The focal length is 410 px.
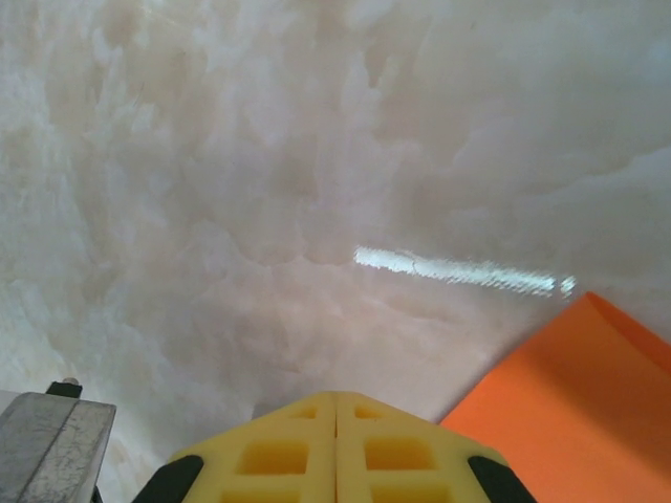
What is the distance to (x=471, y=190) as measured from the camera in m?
0.121

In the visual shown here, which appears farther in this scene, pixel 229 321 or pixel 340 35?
pixel 229 321

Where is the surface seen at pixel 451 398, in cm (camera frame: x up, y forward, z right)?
(-4.4, 12.7, 3.6)

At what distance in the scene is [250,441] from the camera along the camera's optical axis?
6.9 cm

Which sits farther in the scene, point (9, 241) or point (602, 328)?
point (9, 241)

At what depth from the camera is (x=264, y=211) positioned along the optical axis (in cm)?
16.4

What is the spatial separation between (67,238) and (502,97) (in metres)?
0.256

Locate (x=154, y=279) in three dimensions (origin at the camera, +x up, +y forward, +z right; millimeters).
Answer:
(-12, 206, -91)

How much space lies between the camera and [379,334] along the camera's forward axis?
0.139m

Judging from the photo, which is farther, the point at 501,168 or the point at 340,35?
the point at 340,35

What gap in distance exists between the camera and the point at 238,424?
0.178m

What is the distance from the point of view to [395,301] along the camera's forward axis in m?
0.135

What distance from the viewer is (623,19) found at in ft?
0.331

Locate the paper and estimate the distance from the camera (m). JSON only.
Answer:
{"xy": [570, 410], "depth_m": 0.109}

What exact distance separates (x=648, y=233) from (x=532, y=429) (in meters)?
0.060

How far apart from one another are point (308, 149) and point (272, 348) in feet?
0.259

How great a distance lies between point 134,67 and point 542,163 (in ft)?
0.656

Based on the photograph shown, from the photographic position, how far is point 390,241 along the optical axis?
0.446 feet
